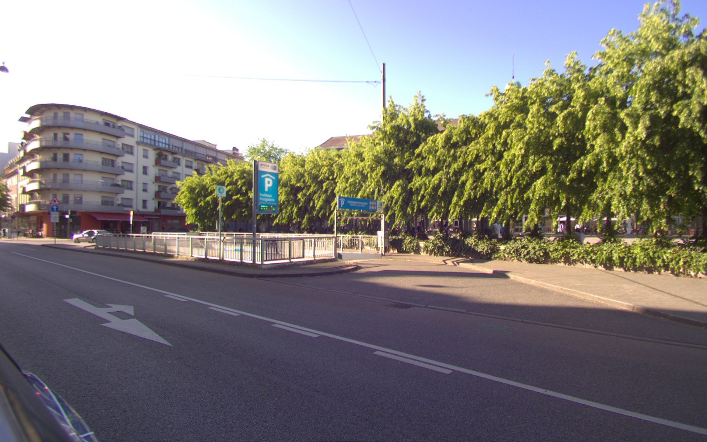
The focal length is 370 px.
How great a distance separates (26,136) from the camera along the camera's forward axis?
56435mm

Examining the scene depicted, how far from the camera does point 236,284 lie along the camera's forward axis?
10.6 m

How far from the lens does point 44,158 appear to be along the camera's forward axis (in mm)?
52200

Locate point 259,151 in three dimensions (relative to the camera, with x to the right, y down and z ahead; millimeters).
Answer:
(-12366, -9203, 51171)

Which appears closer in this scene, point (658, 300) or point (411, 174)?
point (658, 300)

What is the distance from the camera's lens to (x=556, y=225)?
1337cm

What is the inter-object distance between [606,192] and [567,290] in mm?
4909

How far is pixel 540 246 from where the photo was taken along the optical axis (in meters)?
14.0

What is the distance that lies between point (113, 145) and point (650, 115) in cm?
6526

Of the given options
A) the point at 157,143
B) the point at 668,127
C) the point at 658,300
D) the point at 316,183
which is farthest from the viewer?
the point at 157,143

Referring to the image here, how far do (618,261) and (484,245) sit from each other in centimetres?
501

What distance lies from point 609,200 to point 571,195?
1146 mm

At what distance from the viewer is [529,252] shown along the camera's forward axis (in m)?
14.4

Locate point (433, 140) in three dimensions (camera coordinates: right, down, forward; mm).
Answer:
(4224, -3777, 18066)

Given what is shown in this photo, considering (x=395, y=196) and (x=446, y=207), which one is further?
(x=395, y=196)

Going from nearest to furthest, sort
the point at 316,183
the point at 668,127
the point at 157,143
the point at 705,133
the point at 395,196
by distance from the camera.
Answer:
the point at 705,133 → the point at 668,127 → the point at 395,196 → the point at 316,183 → the point at 157,143

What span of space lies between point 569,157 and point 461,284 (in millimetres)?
6671

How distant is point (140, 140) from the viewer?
61234mm

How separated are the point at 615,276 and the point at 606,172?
332cm

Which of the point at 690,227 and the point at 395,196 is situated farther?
the point at 395,196

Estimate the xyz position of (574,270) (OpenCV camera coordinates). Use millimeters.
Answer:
(7437, 1639, 12083)

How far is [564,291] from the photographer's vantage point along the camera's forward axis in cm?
908

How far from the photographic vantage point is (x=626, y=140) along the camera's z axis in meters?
10.3
